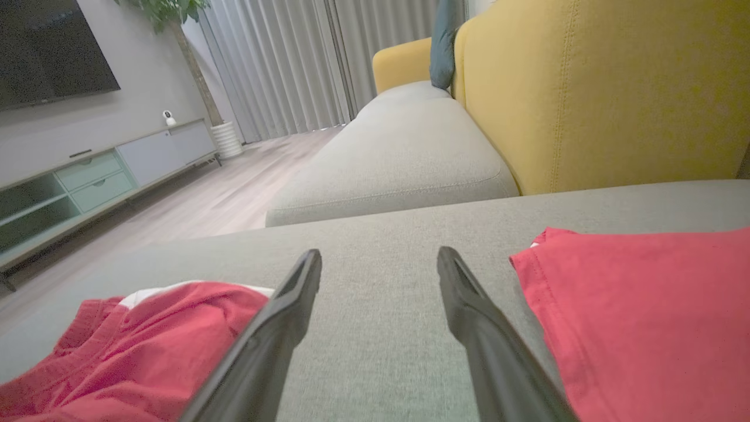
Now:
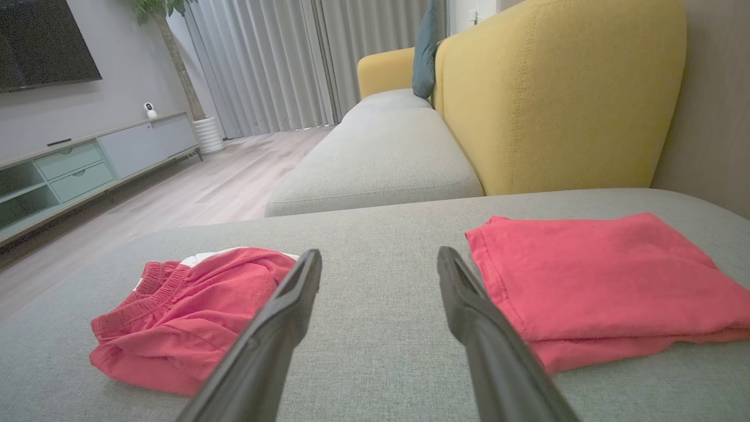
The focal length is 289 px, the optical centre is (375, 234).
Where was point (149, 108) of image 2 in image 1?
[167, 115]
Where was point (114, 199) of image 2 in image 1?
[136, 207]
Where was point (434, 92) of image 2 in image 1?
[454, 81]
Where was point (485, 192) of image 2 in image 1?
[520, 190]
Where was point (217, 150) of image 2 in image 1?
[235, 155]
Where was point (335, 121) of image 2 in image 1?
[351, 119]
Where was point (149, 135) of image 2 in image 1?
[167, 142]
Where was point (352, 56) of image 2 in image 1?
[367, 54]
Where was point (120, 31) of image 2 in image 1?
[137, 41]
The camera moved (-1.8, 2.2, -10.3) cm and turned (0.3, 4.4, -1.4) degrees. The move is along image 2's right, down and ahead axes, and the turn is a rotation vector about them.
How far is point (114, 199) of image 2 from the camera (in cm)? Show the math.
Same point in image 1: (136, 207)
Lens distortion: too large to triangulate
Estimated depth ≈ 225.0 cm
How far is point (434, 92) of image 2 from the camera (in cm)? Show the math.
Same point in image 1: (454, 81)
Lens distortion: small
With the camera's turn undone = (454, 81) rotated by (-0.3, -4.4, 1.4) degrees = (434, 87)
Parallax in y = 87 − 92 = -5 px, too small to triangulate
Estimated depth ≈ 173.8 cm
